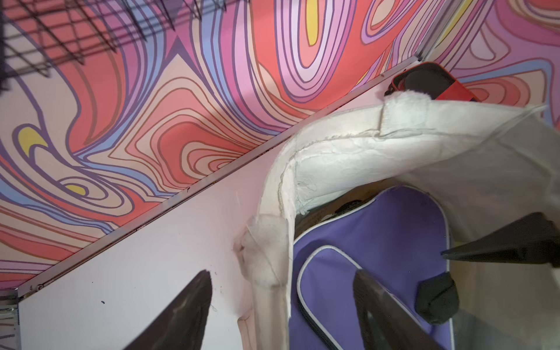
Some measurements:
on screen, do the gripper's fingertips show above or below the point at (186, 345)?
Above.
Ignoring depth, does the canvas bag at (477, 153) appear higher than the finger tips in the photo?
Yes.
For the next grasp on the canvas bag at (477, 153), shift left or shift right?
Right.
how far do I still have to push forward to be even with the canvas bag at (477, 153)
0.108 m.
